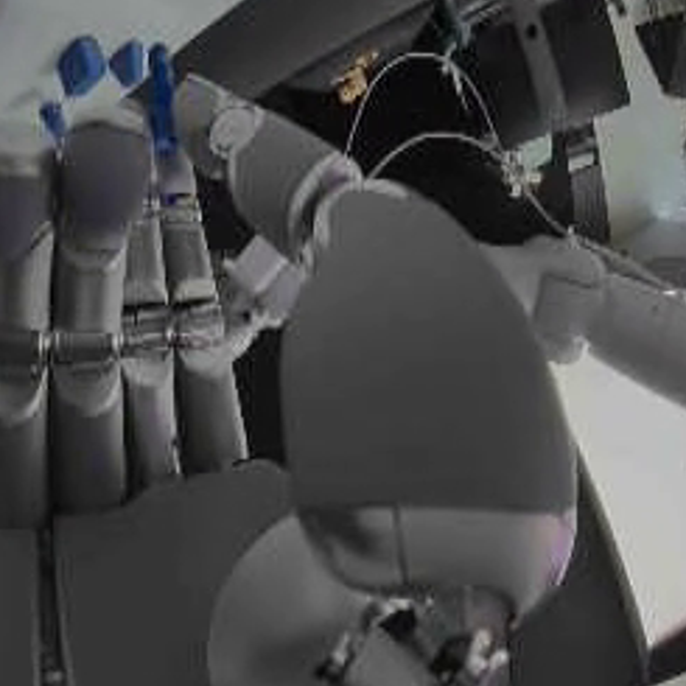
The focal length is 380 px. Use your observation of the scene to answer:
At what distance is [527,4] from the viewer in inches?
31.48

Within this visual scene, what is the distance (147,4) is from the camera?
0.441 ft

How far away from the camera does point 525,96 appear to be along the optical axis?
92.8 centimetres

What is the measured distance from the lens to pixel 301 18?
1.031 ft

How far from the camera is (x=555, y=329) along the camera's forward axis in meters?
0.430

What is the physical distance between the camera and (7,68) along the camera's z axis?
10.2 cm

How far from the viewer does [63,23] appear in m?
0.104

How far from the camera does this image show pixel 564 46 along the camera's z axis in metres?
0.819

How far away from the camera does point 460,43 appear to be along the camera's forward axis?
35.58 inches
